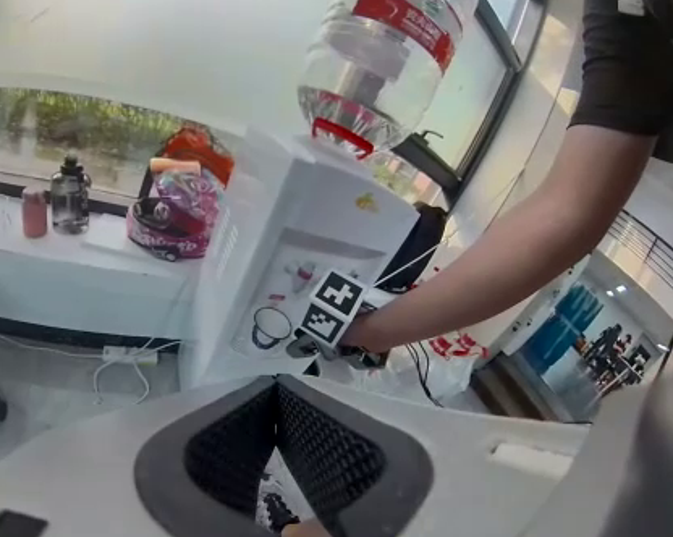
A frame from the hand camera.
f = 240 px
camera range to point x=172, y=254 (cm)	59.6
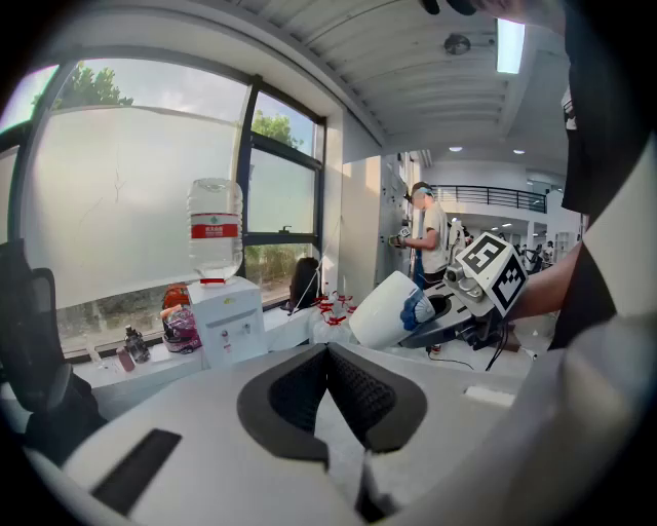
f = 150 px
camera range to point x=363, y=237 (cm)	143.6
